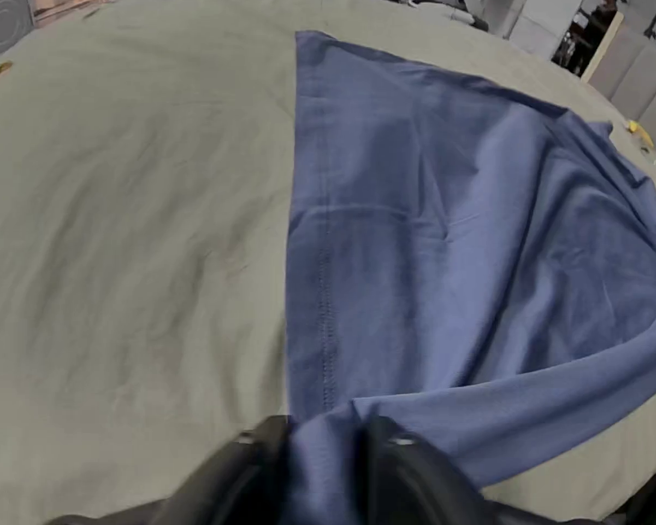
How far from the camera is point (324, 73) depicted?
261 millimetres

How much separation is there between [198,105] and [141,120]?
1.80 inches

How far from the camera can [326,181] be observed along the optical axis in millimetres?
181

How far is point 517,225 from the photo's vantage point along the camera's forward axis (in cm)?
19.3

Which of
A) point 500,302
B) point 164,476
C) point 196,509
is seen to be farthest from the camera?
point 500,302

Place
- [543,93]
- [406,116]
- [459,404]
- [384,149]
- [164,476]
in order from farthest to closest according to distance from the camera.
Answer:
[543,93], [406,116], [384,149], [459,404], [164,476]

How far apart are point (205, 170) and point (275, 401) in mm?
135

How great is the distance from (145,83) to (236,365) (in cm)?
27.1

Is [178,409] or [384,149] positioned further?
[384,149]

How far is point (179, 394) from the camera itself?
0.106 meters

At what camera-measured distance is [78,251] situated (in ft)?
0.428

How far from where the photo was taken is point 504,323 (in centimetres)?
16.5

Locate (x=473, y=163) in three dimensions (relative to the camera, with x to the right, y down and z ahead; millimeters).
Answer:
(115, -80, 223)

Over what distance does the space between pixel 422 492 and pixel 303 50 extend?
1.194 feet

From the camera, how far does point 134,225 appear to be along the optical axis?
0.474ft

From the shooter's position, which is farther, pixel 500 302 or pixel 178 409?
pixel 500 302

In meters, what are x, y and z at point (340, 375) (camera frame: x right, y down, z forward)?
(0.005, 0.051, 0.135)

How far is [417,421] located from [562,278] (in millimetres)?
171

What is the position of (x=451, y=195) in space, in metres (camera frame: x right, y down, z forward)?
(0.083, -0.046, 0.197)

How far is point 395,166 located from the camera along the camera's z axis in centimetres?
19.5

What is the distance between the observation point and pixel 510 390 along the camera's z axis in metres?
0.129

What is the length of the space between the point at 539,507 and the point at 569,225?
22.1 centimetres

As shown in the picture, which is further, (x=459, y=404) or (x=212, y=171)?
(x=212, y=171)
